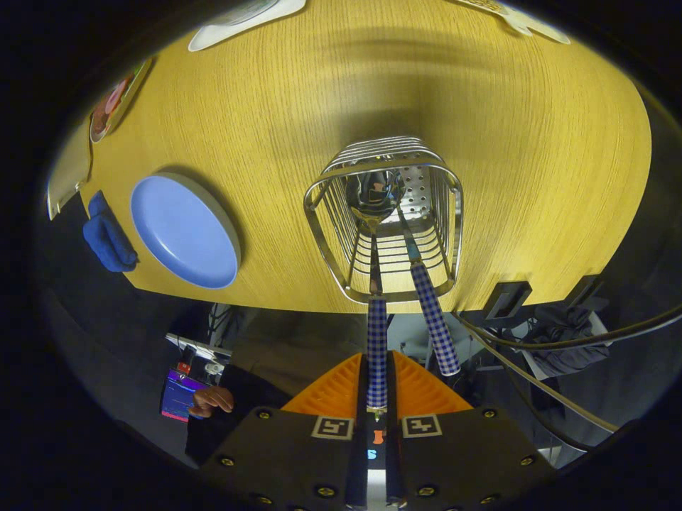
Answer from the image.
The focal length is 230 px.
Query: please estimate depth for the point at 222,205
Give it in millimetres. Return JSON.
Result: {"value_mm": 262}
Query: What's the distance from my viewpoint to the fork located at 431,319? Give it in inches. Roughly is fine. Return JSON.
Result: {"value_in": 5}
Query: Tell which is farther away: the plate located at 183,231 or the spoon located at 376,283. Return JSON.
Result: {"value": "plate"}
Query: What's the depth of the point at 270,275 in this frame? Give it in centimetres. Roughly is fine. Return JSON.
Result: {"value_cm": 34}
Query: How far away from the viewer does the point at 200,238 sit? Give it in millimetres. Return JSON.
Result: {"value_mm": 304}
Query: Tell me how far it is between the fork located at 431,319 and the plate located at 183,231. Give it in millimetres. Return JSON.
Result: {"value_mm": 356}
